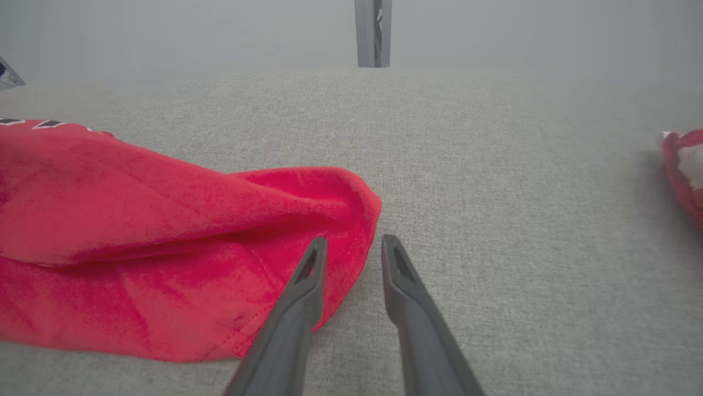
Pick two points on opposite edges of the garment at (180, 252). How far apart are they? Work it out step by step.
Real span ~ 8.3 cm
Endpoints: (168, 359), (190, 164)
Span in the image = sqrt((190 - 168)**2 + (359 - 164)**2) = 196 px
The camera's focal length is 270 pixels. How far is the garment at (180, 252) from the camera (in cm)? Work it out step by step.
Depth = focal length * real span / span in the image = 270 * 8.3 / 196 = 11.4 cm
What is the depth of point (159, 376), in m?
0.110
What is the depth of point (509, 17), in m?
0.476
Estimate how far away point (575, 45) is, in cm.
48.6
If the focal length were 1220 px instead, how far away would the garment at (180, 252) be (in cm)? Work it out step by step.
Depth = focal length * real span / span in the image = 1220 * 8.3 / 196 = 51.7 cm
